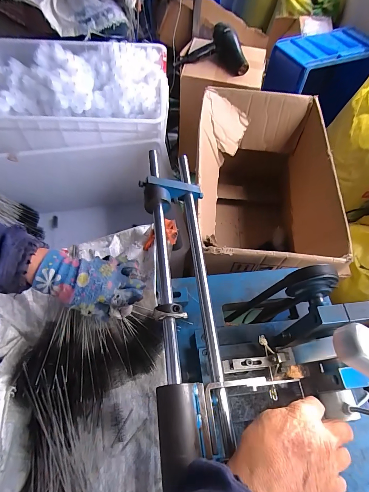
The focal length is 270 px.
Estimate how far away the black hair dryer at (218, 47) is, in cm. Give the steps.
Endpoints: (175, 63), (248, 63)
Physical size: about 27.7 cm
Size in pixels = 248 - 175 = 73 px
Distance = focal length * physical size / size in pixels = 270 * 27.7 / 73 = 102.5 cm
